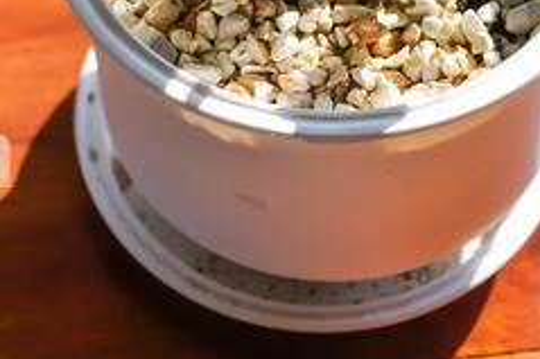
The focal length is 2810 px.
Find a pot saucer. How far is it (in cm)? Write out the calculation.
Position in the image: (283, 292)
Edges: (102, 215), (486, 278)
Apparent size = √((486 − 102)² + (278 − 215)²) = 389 px
Real size ≈ 9.3 cm
Depth = focal length × real size ÷ apparent size = 2810 × 9.3 ÷ 389 = 67.2 cm
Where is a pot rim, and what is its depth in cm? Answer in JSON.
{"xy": [371, 120], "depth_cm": 59.7}
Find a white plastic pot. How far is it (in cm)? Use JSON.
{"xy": [335, 156], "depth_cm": 60.7}
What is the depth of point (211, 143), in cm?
61.6
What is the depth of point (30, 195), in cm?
69.5
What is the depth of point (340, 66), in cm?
63.2
